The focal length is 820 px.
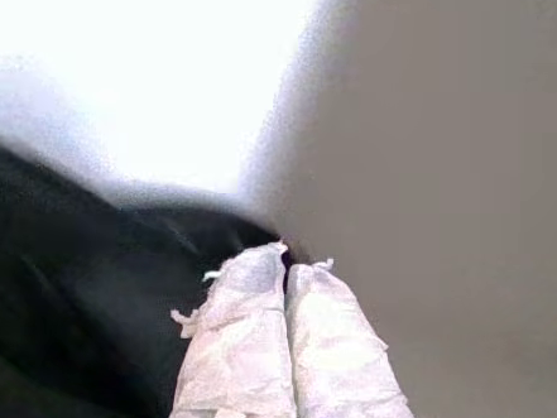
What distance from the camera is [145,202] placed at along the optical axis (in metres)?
0.642

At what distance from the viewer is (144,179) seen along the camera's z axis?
2.136 ft

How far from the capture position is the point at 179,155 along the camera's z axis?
64.6 centimetres

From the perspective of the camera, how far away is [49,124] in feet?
1.999

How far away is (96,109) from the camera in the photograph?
62.2 centimetres

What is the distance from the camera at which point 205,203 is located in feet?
2.177

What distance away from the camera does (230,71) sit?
629 mm

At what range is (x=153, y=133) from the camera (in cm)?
63.7
